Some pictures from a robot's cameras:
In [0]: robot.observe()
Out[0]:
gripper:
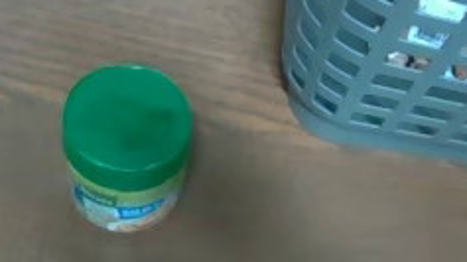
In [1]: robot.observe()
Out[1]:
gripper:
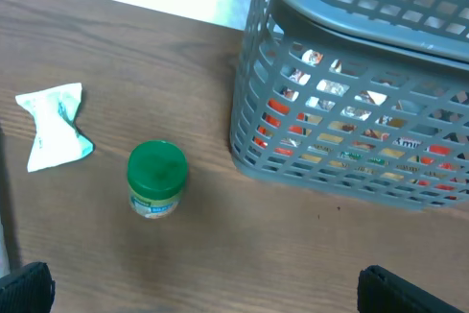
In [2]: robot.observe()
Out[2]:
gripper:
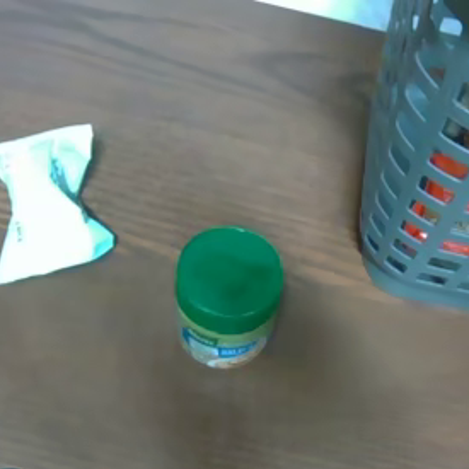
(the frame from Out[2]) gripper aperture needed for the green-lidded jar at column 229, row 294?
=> 0.062 m
